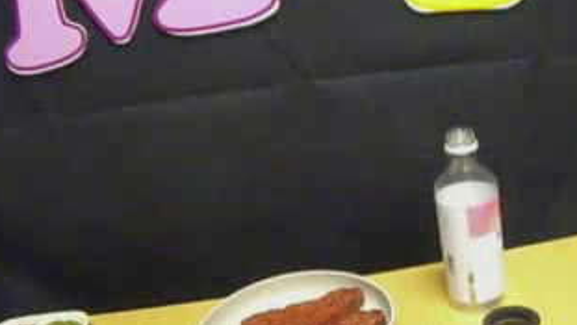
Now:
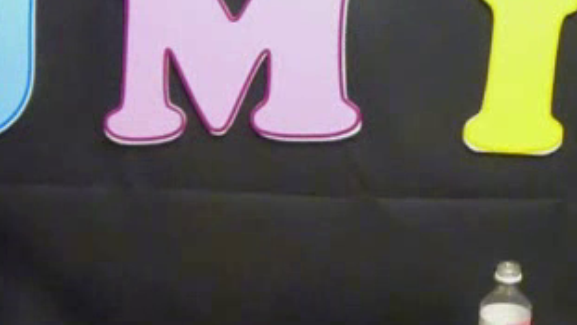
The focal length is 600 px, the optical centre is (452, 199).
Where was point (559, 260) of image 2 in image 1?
[542, 125]
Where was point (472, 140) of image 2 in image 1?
[415, 0]
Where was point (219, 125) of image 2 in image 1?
[122, 32]
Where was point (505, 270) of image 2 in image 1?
[456, 139]
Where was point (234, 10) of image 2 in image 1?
out of view
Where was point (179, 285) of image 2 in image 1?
[116, 217]
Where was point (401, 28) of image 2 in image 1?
out of view
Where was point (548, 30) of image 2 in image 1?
out of view
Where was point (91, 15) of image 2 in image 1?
out of view
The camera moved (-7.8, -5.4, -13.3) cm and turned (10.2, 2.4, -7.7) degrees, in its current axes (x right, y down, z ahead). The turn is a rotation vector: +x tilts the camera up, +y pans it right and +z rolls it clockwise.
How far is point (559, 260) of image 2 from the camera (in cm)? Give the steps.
In image 1: (542, 125)
Lens distortion: too large to triangulate
Estimated depth ≈ 95.9 cm
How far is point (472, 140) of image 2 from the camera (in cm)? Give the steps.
In image 1: (415, 0)
Lens distortion: too large to triangulate
Estimated depth ≈ 87.6 cm
